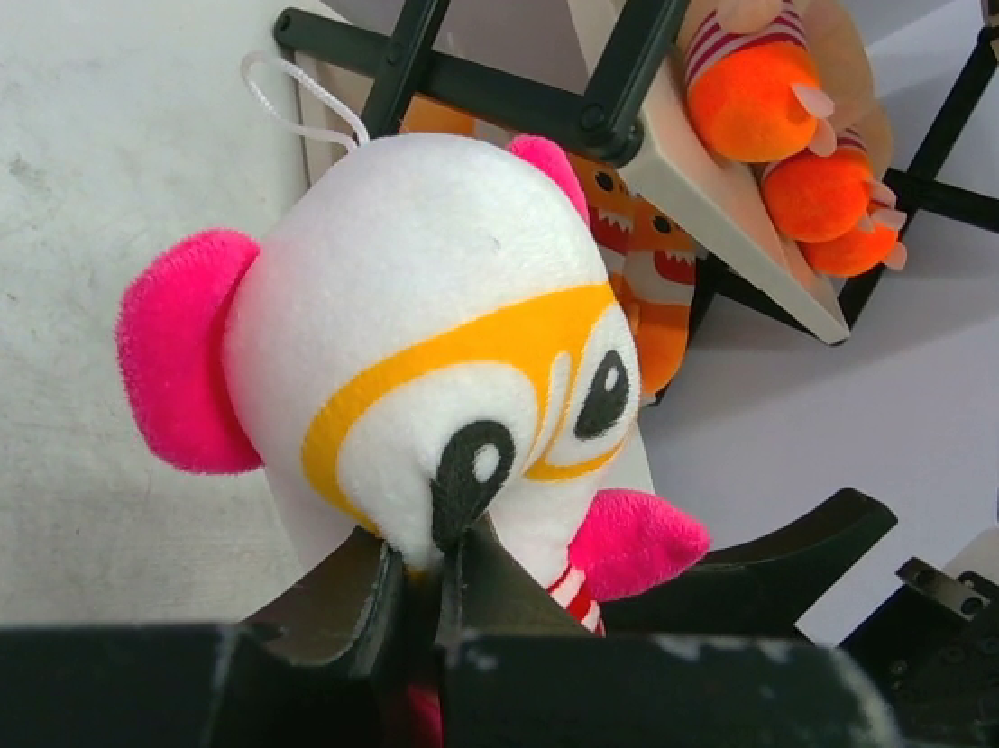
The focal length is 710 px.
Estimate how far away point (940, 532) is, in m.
0.654
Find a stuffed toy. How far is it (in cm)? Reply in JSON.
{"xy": [415, 354], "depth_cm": 10.6}
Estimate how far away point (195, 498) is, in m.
0.349
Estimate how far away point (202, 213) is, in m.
0.405
